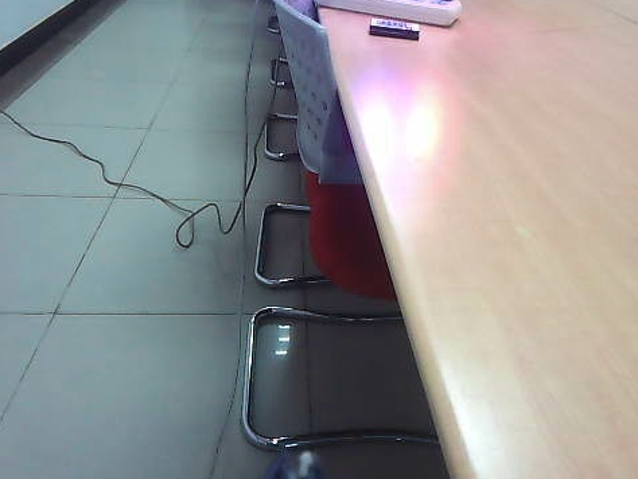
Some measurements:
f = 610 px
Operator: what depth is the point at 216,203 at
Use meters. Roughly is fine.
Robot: Its depth is about 2.11 m.
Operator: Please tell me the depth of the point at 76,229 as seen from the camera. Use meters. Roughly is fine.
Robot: It's 1.93 m away.
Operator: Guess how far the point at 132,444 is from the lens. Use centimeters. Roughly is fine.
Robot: 124 cm.
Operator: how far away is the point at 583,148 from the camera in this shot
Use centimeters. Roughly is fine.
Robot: Its depth is about 61 cm.
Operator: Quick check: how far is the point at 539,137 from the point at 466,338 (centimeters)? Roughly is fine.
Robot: Somewhere around 37 cm.
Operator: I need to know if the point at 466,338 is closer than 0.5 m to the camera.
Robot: yes
